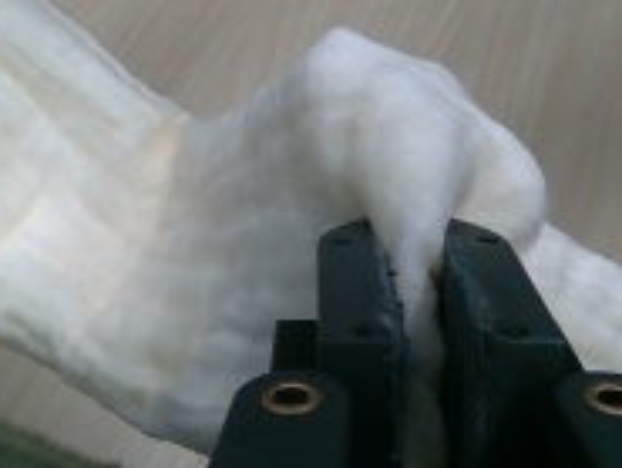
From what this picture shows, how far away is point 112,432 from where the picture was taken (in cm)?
33.0

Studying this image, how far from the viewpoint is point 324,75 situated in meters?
0.12

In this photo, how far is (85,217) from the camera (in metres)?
0.16

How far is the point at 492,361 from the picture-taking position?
0.07m

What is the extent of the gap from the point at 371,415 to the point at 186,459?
261mm

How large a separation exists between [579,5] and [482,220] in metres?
0.40

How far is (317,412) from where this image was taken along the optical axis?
68 millimetres

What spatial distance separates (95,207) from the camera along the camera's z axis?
16.4 cm

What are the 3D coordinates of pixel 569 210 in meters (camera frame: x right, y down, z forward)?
(0.134, -0.012, 0.371)

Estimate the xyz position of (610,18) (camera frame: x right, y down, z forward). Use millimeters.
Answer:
(187, -134, 446)

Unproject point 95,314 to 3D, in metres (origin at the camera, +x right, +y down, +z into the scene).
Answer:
(-0.045, 0.017, 0.154)

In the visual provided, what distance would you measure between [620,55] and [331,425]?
423mm

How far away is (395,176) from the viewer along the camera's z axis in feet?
0.35

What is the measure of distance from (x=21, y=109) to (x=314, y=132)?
8.5 cm

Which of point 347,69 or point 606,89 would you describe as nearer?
point 347,69

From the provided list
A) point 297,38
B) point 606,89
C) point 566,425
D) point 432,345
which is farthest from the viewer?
point 297,38

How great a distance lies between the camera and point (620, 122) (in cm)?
39.9

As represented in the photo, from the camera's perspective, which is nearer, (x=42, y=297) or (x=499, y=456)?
(x=499, y=456)

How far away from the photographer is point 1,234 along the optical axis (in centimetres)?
16.2

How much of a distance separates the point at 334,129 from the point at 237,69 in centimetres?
35.4

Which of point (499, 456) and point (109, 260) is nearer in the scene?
point (499, 456)

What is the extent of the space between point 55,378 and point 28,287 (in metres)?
0.21

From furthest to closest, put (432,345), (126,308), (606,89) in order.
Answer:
(606,89) > (126,308) > (432,345)
